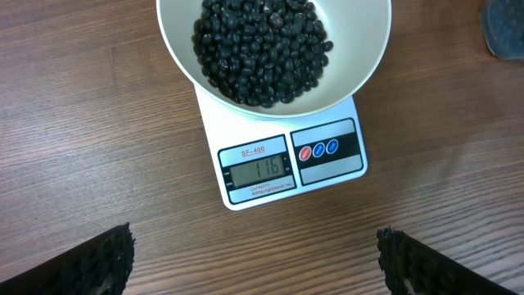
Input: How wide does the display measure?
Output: Approximately 2.1 cm.
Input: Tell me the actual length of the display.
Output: Approximately 5.2 cm.
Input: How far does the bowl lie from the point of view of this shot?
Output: Approximately 22.8 cm.
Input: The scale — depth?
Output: Approximately 26.3 cm.
